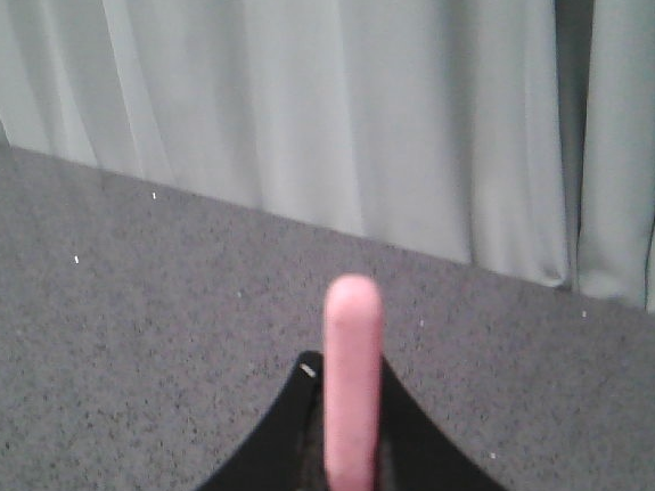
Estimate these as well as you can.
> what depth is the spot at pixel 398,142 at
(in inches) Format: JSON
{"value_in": 20.1}
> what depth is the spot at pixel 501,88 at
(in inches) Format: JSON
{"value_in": 17.1}
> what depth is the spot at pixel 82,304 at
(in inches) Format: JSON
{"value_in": 20.0}
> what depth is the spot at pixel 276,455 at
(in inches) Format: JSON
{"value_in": 3.0}
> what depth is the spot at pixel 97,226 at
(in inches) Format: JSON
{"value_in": 24.7}
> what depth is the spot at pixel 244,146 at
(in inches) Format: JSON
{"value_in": 24.3}
